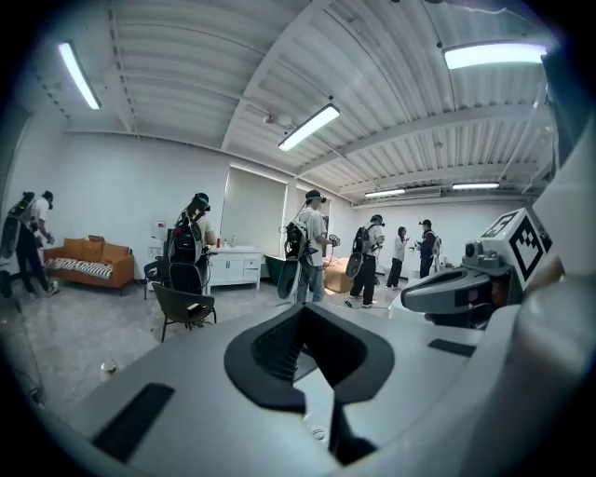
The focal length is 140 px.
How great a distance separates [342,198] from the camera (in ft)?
16.295

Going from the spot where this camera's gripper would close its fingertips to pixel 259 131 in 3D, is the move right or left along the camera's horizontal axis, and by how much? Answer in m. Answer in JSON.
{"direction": "left", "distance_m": 0.724}

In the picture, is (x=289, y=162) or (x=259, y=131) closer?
(x=259, y=131)

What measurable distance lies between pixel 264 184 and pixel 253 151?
32.20 inches

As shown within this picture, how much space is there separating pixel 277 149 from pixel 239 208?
149.4cm

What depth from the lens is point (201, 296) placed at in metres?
0.883

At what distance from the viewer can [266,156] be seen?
289.1 cm

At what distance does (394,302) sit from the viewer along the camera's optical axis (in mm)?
1096

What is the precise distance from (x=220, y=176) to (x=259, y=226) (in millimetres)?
1394

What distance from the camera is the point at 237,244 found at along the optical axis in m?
2.885

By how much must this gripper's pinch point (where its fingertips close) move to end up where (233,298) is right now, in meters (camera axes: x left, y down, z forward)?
(1.095, 0.963, 1.947)

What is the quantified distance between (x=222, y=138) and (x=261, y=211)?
1765 millimetres

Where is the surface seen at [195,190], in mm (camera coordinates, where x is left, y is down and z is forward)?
(1969, -859, 2216)

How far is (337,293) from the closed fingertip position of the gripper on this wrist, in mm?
3068

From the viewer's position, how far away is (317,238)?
153.7cm

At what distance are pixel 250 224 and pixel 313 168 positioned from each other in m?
1.909

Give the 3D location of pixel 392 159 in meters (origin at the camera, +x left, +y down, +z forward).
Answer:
(-1.975, -1.639, 2.478)

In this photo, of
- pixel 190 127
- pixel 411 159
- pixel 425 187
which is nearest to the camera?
pixel 190 127

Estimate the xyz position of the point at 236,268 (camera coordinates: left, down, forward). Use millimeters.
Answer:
(1142, 582, 2351)

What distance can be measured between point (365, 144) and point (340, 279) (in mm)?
2608

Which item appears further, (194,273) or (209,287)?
(209,287)

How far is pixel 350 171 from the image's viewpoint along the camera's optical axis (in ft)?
10.915

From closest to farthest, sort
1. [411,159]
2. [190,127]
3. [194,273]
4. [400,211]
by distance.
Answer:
[194,273]
[190,127]
[411,159]
[400,211]

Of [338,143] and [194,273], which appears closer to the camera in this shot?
[194,273]

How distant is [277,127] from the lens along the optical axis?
198.5cm

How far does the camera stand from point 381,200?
452.3 cm

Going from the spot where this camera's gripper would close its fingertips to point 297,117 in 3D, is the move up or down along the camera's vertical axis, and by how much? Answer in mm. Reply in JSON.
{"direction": "up", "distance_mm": 1836}
